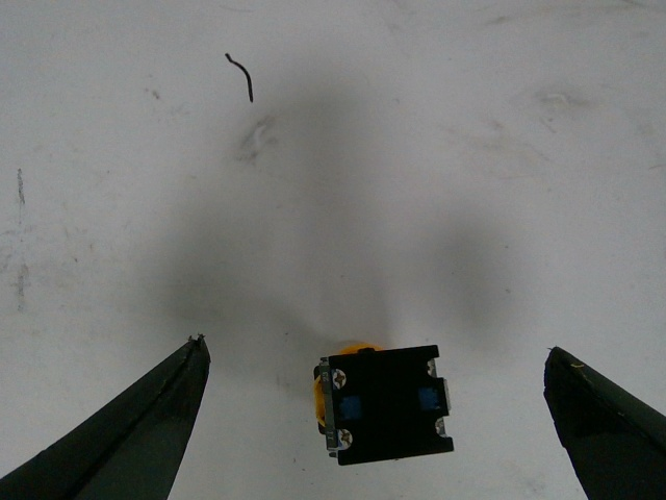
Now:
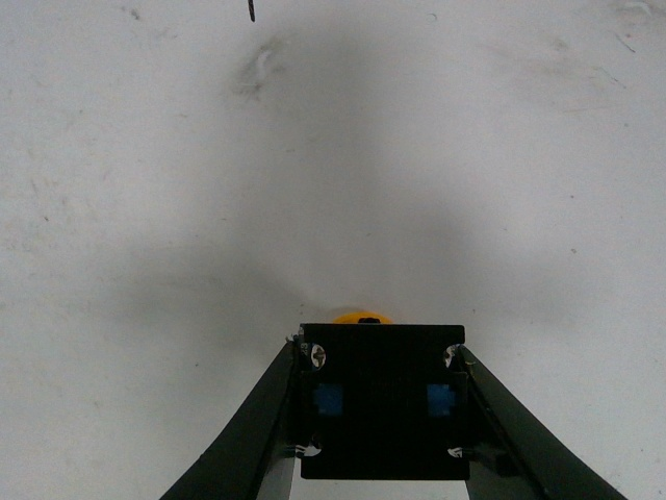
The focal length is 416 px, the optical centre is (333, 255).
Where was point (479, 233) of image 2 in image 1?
[431, 276]
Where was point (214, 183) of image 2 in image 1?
[217, 233]
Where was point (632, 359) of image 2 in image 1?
hidden
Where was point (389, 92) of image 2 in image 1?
[360, 161]
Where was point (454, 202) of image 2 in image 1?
[411, 251]
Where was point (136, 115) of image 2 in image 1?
[154, 175]
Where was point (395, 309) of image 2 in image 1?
[363, 338]
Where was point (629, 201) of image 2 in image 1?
[552, 251]
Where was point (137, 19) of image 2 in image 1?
[157, 98]
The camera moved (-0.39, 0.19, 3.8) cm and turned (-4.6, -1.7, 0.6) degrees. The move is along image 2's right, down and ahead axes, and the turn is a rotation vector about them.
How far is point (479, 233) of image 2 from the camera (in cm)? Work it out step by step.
In image 1: (431, 276)
Lens distortion: small
With the camera's turn undone = (431, 276) rotated by (4.6, 1.7, -0.6) degrees = (444, 242)
Disparity in x = 444 - 479 = -35 px
Pixels from centre = 444 - 333 = 111 px
Depth = (focal length × move right - pixels from centre × move ahead) / disparity = (416 × (-0.39) - 111 × 3.8) / (-35) = (-162.24 - 421.8) / (-35) = -584.04 / (-35) = 16.7 cm
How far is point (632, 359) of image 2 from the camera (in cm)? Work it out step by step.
In image 1: hidden, so can't triangulate
Depth by eye ≈ 15.9 cm
